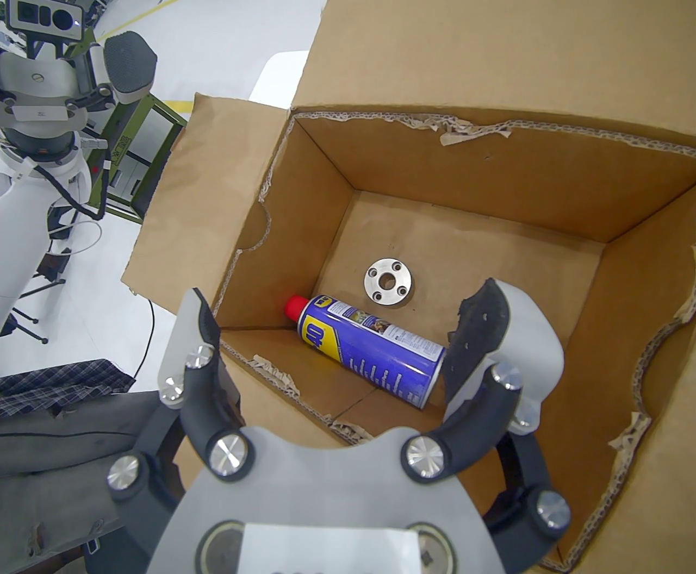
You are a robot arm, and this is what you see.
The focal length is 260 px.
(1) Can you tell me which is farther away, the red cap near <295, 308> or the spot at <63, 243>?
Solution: the spot at <63, 243>
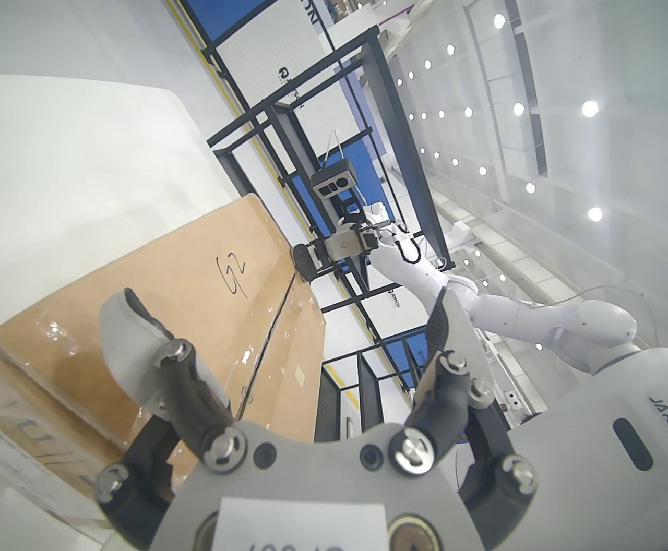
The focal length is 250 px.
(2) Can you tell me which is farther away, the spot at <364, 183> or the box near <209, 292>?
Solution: the spot at <364, 183>
